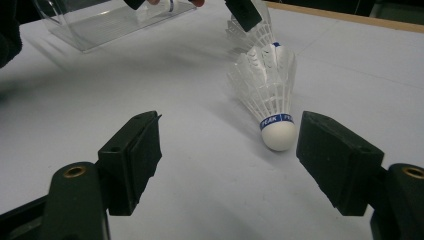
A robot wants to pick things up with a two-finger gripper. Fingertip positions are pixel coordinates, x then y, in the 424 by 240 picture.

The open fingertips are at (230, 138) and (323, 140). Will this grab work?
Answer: Yes

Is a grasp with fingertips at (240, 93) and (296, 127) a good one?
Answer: No

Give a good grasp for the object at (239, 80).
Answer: [[230, 110], [301, 107]]

